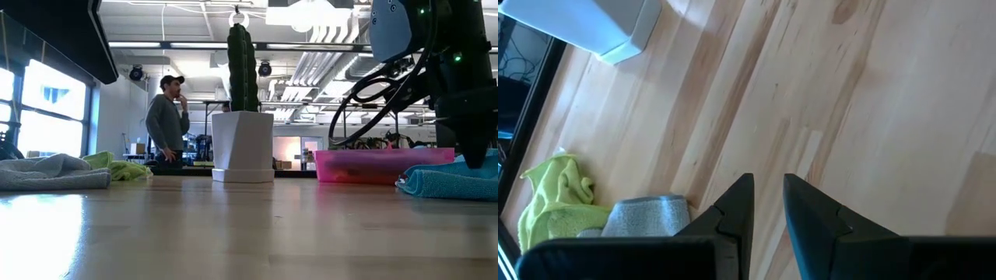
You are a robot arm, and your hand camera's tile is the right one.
> What planar nudge makes the fingers point straight at the grey towel at [646, 218]?
Left: 0.121 m / down: 0.114 m.
> After a 0.09 m push forward along its pointing axis, is the end effector still shy of the grey towel at [646, 218]?
Yep.
